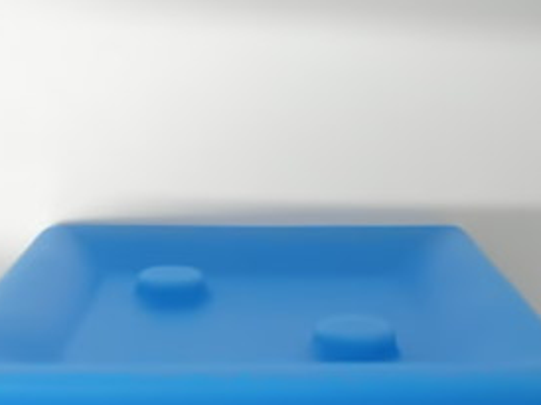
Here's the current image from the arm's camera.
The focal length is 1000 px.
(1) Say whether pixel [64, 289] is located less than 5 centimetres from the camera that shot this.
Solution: No
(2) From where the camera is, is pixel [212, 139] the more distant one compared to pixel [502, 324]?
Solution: Yes
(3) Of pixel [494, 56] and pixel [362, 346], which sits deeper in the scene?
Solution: Pixel [494, 56]
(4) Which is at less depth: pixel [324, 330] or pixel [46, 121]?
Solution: Pixel [324, 330]
